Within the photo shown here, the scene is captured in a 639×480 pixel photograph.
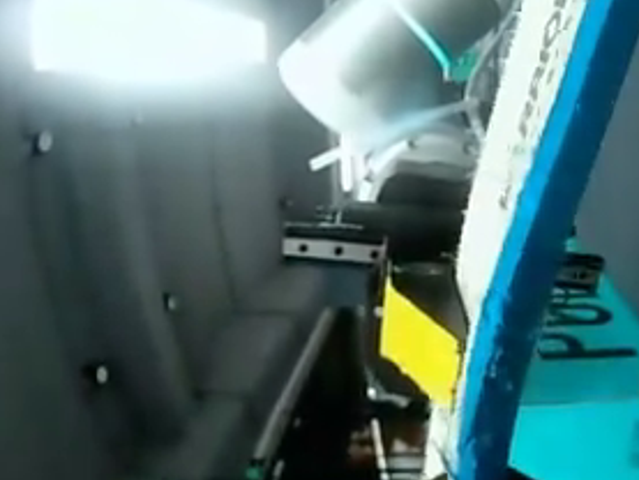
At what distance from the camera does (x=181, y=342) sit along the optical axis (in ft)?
12.79

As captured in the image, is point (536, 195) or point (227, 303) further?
point (227, 303)

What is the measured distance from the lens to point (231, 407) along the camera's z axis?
3884 mm

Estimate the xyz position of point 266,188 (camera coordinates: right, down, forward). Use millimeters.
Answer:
(-605, -572, 5396)

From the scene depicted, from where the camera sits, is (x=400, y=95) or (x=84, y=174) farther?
(x=84, y=174)

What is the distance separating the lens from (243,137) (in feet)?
15.79

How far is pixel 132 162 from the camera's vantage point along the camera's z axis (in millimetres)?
3244

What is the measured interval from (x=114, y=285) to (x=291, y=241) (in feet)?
10.66

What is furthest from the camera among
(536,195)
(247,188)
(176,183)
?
(247,188)

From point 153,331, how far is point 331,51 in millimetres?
3518

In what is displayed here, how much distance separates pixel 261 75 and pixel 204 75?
109.1 centimetres

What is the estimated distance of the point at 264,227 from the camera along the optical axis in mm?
5410

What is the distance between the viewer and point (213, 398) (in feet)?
13.12

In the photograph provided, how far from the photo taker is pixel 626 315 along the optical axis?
0.37 metres

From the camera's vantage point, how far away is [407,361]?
12.6 cm

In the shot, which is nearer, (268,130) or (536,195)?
(536,195)

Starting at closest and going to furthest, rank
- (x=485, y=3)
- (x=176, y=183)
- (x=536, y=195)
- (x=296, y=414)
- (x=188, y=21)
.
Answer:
1. (x=536, y=195)
2. (x=485, y=3)
3. (x=188, y=21)
4. (x=176, y=183)
5. (x=296, y=414)

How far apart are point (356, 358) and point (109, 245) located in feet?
9.69

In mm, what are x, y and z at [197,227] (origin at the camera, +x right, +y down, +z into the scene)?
(-1074, -128, 4159)

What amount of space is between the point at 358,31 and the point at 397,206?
17.1 centimetres

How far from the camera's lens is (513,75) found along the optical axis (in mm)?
106

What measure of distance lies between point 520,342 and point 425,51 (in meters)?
0.29

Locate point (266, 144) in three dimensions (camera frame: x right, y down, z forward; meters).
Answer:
(-0.616, -1.034, 5.273)
